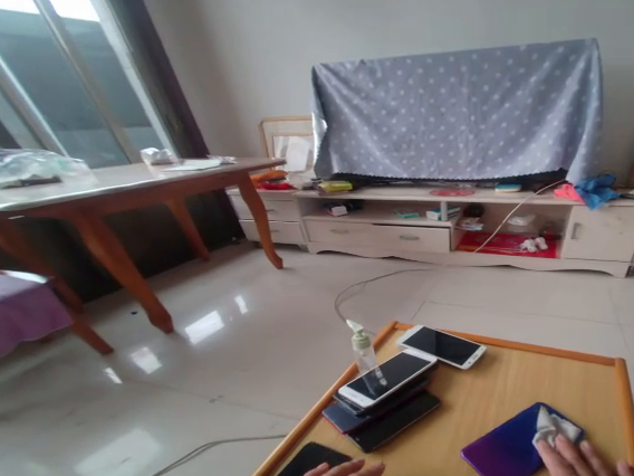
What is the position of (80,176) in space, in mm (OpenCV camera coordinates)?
(-1013, -343, 2081)

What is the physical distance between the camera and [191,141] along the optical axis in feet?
9.000

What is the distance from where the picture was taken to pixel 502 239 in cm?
187.0

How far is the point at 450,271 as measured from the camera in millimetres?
1673

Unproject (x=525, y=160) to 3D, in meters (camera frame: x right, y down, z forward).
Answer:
(0.997, -0.508, 1.599)

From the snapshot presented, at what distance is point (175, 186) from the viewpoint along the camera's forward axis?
4.981 ft

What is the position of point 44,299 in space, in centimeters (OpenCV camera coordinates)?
(-90.7, 30.8, 154.8)

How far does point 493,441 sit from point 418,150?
1.828m

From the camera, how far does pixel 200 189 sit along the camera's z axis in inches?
64.82

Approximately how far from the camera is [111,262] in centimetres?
162.4

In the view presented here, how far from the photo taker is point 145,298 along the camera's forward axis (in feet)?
5.670

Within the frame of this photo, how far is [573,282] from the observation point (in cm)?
146.6

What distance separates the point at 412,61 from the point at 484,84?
359 mm

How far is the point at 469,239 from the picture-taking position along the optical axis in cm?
196.4
